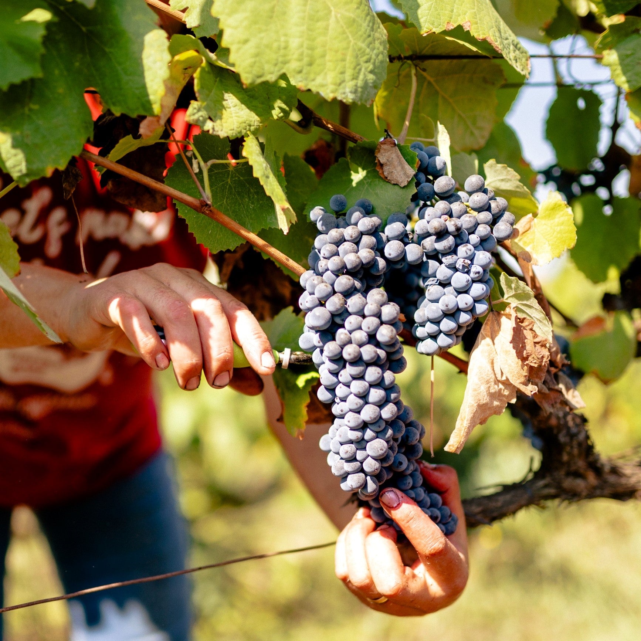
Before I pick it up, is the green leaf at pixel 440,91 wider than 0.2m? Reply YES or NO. NO
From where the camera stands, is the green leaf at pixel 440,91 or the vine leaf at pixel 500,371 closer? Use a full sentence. Comparing how far the green leaf at pixel 440,91 and the vine leaf at pixel 500,371 are from the camera, the nearer is the vine leaf.
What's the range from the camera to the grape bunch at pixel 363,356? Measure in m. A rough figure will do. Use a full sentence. In this image, the depth of the grape bunch at pixel 363,356 is roughly 0.68m.
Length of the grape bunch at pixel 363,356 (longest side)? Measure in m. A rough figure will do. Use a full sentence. The object referred to as the grape bunch at pixel 363,356 is roughly 0.25m long.
